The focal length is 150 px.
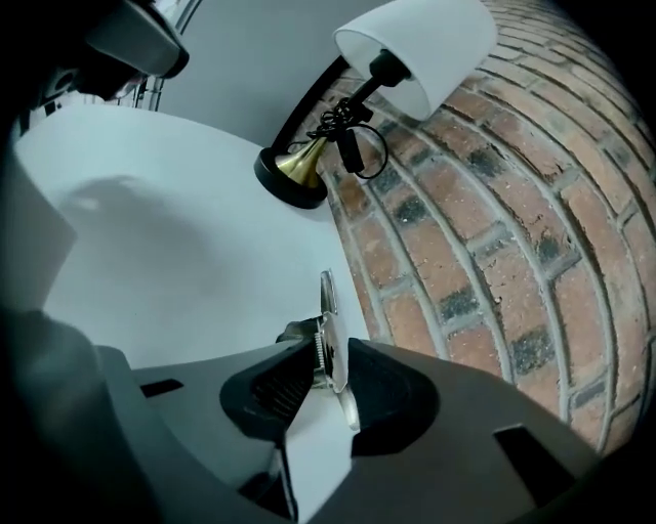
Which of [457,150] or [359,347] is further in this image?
[457,150]

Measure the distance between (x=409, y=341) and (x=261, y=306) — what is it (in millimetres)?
161

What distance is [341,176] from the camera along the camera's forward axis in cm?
28.1

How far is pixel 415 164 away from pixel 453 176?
0.056 meters

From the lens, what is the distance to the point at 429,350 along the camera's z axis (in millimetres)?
136

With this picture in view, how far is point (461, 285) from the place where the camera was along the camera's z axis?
0.411 ft

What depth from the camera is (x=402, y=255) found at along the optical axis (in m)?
0.178

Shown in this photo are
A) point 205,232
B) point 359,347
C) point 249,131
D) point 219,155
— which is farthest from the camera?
point 249,131

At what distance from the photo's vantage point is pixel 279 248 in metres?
0.167

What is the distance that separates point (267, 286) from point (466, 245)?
20.0 centimetres

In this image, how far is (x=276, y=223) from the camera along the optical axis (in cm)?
18.1

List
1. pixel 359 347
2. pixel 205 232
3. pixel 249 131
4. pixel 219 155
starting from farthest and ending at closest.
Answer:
pixel 249 131 → pixel 219 155 → pixel 205 232 → pixel 359 347

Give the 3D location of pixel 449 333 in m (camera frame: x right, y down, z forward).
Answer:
(0.121, 0.071, 0.126)

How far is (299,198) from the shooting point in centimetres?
21.2

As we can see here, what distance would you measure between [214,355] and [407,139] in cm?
33.3

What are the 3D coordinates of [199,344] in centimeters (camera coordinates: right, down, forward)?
(-9.0, 5.7, 8.1)

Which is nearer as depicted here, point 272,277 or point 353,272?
point 272,277

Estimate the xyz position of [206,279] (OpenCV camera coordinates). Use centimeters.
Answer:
(-9.9, 1.3, 10.4)

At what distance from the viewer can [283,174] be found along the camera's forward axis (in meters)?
0.199

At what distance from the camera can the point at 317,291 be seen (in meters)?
0.172

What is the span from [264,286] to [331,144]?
372 mm

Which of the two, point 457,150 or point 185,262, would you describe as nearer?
point 185,262

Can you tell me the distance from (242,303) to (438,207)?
221 mm
